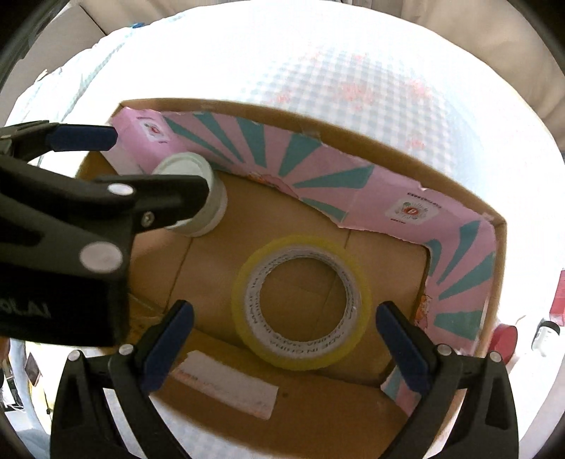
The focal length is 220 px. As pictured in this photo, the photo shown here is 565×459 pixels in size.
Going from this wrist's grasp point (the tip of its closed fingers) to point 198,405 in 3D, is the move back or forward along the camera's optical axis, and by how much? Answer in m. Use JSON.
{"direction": "back", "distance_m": 0.042}

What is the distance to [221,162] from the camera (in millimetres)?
183

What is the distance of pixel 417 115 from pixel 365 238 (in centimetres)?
17.9

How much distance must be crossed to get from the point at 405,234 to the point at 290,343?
133mm

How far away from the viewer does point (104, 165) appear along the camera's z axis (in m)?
0.142

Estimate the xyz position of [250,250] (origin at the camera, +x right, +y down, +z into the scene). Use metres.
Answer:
(-0.029, 0.010, 0.192)

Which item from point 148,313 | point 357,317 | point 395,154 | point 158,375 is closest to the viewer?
point 158,375

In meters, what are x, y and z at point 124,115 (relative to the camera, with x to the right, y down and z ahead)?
(-0.139, -0.109, 0.128)

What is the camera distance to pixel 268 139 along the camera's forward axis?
0.430ft

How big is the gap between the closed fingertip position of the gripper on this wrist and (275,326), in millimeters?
62

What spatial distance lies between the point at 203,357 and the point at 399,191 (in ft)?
0.591

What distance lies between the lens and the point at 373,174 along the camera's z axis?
0.116 meters

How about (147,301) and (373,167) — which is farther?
(147,301)

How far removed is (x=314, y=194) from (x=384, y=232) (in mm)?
69

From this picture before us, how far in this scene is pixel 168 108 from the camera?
0.416ft

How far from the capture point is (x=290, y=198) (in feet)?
0.639

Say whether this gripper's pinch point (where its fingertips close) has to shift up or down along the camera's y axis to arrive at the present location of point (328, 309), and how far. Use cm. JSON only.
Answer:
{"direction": "down", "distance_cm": 2.3}

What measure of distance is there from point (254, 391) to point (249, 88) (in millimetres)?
316

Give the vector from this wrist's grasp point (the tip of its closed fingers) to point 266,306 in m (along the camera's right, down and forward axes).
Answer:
(-0.015, 0.021, 0.052)

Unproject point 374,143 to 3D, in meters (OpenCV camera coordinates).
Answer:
(0.049, -0.051, 0.099)

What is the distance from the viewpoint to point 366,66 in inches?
8.59

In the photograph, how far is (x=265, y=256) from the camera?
17.0cm

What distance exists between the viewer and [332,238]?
7.31 inches

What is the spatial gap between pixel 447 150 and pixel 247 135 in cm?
22.9

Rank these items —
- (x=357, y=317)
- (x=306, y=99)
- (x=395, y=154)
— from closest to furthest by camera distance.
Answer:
1. (x=395, y=154)
2. (x=357, y=317)
3. (x=306, y=99)

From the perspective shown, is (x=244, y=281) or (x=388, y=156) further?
(x=244, y=281)
